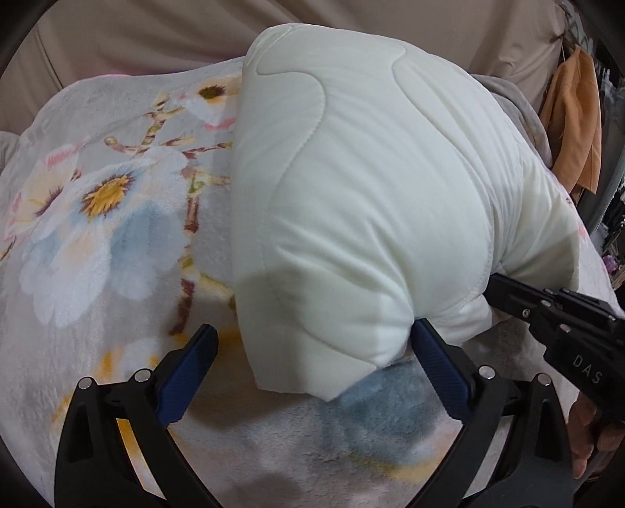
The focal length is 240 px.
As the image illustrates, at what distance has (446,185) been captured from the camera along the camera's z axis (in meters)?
0.079

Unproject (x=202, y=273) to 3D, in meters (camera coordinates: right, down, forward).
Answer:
(-0.070, 0.011, 0.144)

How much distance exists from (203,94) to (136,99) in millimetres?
162

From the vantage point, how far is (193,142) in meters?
0.224

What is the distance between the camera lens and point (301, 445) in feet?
0.306

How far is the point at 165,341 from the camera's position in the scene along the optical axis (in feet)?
0.377

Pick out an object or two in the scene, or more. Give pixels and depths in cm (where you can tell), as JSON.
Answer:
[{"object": "cream-white quilted padded garment", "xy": [371, 188], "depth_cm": 7.5}, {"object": "floral fleece blanket", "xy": [98, 219]}, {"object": "orange garment", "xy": [574, 117]}]

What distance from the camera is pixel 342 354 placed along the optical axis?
81 mm

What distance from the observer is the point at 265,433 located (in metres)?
0.095

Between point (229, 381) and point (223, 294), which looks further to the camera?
point (223, 294)

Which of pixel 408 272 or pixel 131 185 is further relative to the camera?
pixel 131 185

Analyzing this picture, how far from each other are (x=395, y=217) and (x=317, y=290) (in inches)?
1.38

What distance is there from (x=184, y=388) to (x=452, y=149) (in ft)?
0.469

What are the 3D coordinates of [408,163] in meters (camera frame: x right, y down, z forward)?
(0.034, -0.033, 0.076)

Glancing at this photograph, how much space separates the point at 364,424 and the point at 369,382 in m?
0.024

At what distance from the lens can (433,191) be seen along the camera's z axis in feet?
0.253

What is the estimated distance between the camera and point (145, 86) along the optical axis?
0.280 m

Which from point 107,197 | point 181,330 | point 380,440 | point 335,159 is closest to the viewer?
point 335,159
